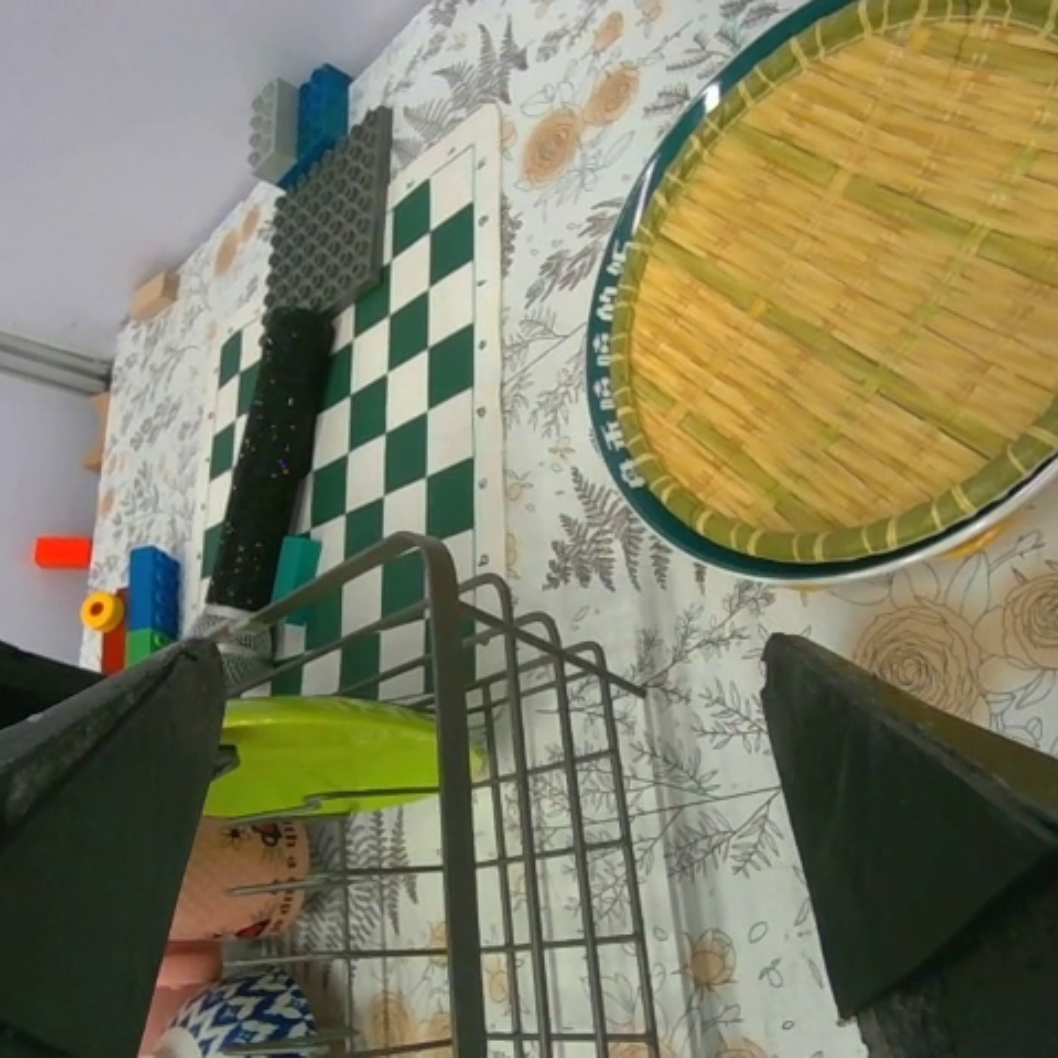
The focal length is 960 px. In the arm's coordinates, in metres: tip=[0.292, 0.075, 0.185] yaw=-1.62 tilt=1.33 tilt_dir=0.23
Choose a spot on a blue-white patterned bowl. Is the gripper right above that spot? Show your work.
Blue-white patterned bowl: pixel (250, 1008)
Where the gripper would land: (987, 743)
Gap right in the picture ≈ -0.317 m
Gap up in the picture ≈ -0.093 m
Picture right, in the arm's axes = (cos(yaw), sin(yaw)) = (cos(-1.62), sin(-1.62)) = (-0.049, -0.999)
Picture up, in the arm's axes = (-sin(yaw), cos(yaw)) = (0.999, -0.049)
Move = gap right × picture right + gap up × picture up = -0.317 × (-0.049, -0.999) + (-0.093) × (0.999, -0.049) = (-0.077, 0.321) m
Goal = tip + move = (0.292, 0.075) + (-0.077, 0.321) = (0.215, 0.396) m
Length of the move = √((-0.077)² + 0.321²) = 0.330 m
Lined up (within 0.02 m)? 0.330 ≥ 0.02, so no
